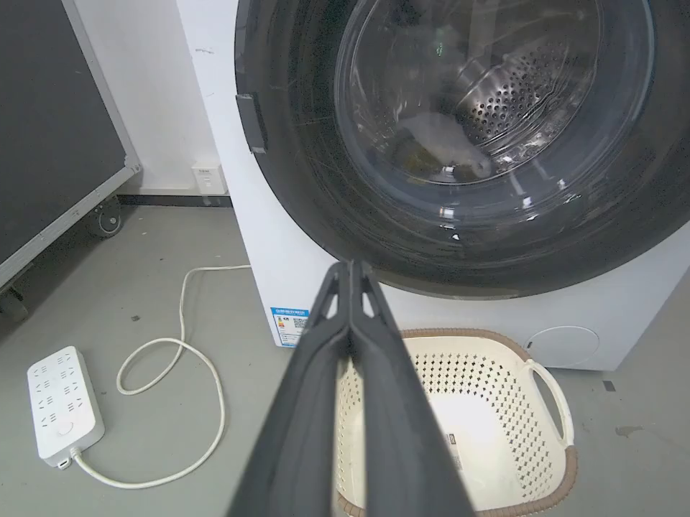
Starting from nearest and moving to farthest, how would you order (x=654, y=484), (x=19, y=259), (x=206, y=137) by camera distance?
(x=654, y=484), (x=19, y=259), (x=206, y=137)

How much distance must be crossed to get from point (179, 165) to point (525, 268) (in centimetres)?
110.5

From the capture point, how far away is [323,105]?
39.8 cm

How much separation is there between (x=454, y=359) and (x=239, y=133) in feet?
1.516

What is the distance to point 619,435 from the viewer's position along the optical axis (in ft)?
1.760

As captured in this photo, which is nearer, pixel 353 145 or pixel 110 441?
pixel 353 145

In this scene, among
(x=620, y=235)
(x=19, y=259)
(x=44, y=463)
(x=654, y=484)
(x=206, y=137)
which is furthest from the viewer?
(x=206, y=137)

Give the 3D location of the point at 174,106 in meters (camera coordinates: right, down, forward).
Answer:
(-0.500, -0.447, 1.042)

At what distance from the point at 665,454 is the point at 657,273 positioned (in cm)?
31.0

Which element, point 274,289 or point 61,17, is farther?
point 61,17

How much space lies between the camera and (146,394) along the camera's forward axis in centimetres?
66.5

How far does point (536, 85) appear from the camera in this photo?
0.384 metres

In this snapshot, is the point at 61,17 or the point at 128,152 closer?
the point at 61,17

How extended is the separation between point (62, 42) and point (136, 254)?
56.4 cm

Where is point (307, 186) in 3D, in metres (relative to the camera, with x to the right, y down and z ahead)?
(-0.045, -0.089, 0.431)

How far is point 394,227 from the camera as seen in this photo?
45.3 cm

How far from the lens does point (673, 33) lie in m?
0.285

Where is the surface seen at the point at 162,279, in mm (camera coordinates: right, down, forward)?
(-484, 56, 931)

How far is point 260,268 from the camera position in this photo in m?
0.564

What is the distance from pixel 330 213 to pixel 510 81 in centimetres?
25.8

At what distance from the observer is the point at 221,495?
515mm

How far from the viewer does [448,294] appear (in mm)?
476

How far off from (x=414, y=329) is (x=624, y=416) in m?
0.412
